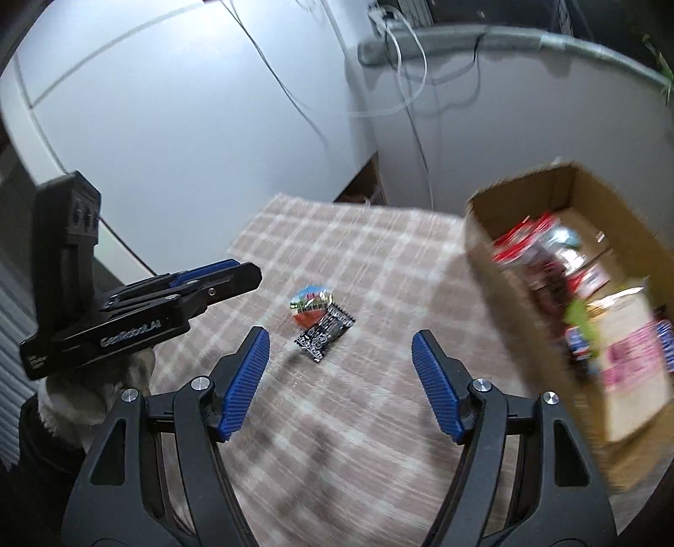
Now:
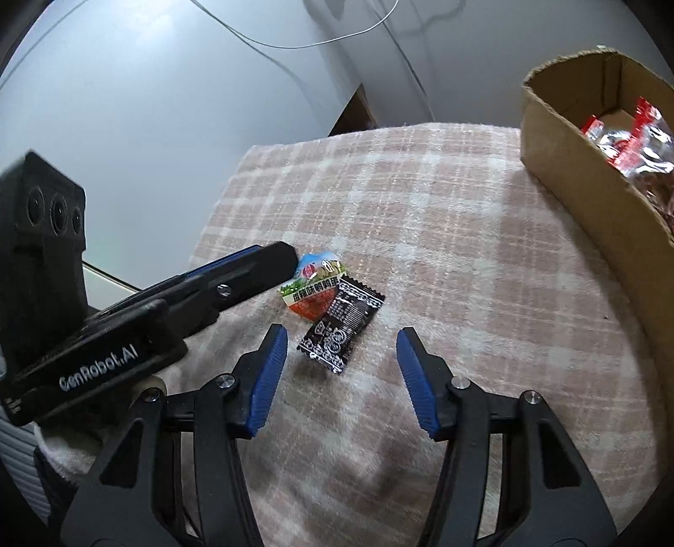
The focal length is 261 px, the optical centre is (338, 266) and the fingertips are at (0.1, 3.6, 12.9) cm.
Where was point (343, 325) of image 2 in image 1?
[326, 332]
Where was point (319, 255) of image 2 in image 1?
[319, 288]
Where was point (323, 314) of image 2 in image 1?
[314, 324]
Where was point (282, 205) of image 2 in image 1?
[297, 248]
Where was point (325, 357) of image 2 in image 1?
[311, 350]
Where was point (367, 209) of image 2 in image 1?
[355, 264]
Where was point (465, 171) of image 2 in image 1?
[425, 250]
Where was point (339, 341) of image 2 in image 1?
[321, 341]
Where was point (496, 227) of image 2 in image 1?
[435, 288]
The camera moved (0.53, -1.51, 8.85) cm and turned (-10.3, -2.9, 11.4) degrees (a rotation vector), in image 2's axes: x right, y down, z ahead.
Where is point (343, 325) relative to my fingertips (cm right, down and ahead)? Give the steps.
In image 1: (326, 332)
Lens distortion: small
With the camera's turn undone = (326, 332) rotated by (10.3, 2.9, -11.4) degrees = (348, 284)
Shift in y = 284 - 325 = -41 px
Pixels from centre = 284 - 266 = 18 px
Depth = (focal length × move down - pixels from centre × move ahead) / shift = (261 × (-1.51) - 18 × 8.85) / (-41) = (-394.11 - 159.3) / (-41) = -553.41 / (-41) = 13.5 cm
Right of the camera = (x - centre x) × depth / focal length = (343 - 338) × 13.5 / 261 = 0.3 cm
Down from the camera = (y - centre y) × depth / focal length = (325 - 266) × 13.5 / 261 = 3.1 cm
Offset = (right, down, depth) - fingertips = (0.3, 3.1, 13.5) - (0.1, 3.6, 12.9) = (0.2, -0.5, 0.6) cm
Between the fingers? maybe
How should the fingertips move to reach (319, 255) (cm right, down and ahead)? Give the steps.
In image 1: (319, 288)
Lens distortion: too large to triangulate
Estimated depth ≈ 16.2 cm
Right of the camera = (x - centre x) × depth / focal length = (319 - 338) × 16.2 / 261 = -1.2 cm
Down from the camera = (y - centre y) × depth / focal length = (255 - 266) × 16.2 / 261 = -0.7 cm
Offset = (right, down, depth) - fingertips = (-1.2, -0.7, 16.2) - (0.1, 3.6, 12.9) = (-1.3, -4.3, 3.3) cm
Between the fingers? no
